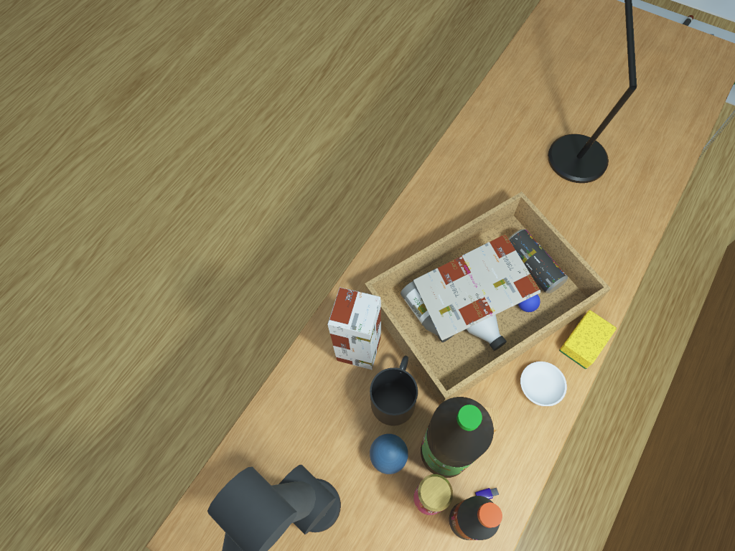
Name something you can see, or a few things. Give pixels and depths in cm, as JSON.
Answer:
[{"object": "bowl", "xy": [543, 384], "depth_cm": 102.7}, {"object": "box", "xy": [355, 327], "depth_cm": 87.6}]

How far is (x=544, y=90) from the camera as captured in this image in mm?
1343

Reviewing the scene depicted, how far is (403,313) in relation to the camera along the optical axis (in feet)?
3.596

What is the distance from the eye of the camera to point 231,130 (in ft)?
7.330

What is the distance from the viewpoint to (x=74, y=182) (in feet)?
7.029

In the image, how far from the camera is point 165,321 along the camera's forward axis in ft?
6.172

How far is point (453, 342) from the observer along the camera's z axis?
1068mm

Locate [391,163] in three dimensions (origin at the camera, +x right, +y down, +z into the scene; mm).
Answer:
(93, -433, 2144)

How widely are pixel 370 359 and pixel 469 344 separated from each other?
205 mm

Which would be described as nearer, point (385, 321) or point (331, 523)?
point (331, 523)

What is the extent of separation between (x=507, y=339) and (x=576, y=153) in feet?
1.563

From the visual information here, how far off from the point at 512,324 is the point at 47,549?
147.7cm

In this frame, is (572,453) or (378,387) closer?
(378,387)

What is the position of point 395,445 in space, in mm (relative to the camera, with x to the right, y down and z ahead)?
(47, 286, 929)

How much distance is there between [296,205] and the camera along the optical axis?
6.796 ft

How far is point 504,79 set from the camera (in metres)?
1.360

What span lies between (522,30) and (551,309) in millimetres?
782
